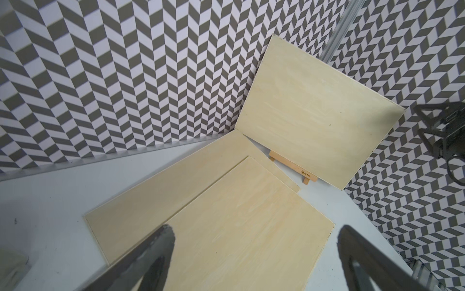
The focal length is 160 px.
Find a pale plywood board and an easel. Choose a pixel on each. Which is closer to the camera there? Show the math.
Pale plywood board: at (312, 114), depth ≈ 54.5 cm
Easel: at (309, 176), depth ≈ 61.2 cm
Compare the depths: 54.5 < 61.2
Answer: pale plywood board
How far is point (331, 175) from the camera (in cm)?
59.5
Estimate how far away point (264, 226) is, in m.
0.410
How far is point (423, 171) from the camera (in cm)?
51.3
